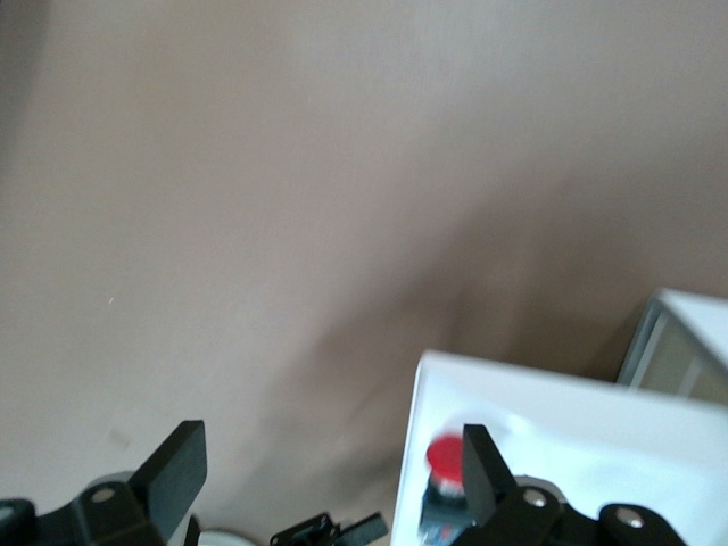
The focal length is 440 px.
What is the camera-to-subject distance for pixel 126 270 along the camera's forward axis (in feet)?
1.565

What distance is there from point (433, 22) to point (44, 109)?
0.376 metres

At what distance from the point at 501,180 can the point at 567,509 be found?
29.8 centimetres

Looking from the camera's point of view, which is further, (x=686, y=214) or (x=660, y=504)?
(x=686, y=214)

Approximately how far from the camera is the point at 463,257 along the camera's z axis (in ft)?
1.296

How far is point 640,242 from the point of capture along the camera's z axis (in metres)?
0.359

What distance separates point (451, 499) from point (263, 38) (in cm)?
37.6

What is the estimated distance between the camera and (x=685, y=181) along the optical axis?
33.6 centimetres

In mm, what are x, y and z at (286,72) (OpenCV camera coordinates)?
(-67, -169, 365)

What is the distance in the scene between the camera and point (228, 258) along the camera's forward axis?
1.459 feet

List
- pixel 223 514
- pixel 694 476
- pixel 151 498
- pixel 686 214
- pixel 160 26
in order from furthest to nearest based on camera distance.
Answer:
pixel 223 514, pixel 160 26, pixel 686 214, pixel 694 476, pixel 151 498

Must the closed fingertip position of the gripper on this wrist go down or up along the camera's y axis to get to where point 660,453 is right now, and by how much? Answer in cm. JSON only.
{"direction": "down", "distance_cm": 3.0}

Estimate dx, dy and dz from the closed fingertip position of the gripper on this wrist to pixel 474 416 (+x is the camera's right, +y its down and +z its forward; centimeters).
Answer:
(7.9, 3.0, 11.4)

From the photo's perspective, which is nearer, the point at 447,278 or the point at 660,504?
the point at 660,504

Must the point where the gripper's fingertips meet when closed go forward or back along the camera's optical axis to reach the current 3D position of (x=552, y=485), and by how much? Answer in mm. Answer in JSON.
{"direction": "back", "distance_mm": 46}

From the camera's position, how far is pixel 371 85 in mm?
356

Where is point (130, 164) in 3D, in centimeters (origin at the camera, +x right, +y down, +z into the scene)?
(-23.1, -10.8, 42.7)

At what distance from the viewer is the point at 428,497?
0.292 m

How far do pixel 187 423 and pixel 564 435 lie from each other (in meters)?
0.185

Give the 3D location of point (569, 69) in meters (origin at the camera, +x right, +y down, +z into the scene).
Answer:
(0.150, -0.152, 0.324)

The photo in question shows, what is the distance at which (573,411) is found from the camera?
0.237 metres

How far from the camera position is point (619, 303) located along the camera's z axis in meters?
0.382

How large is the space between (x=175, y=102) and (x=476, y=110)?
0.866ft

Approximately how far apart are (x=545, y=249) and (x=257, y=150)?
10.55 inches

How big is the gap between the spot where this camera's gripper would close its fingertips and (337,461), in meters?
0.392

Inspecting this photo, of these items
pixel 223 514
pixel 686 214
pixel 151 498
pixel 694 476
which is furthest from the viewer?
pixel 223 514
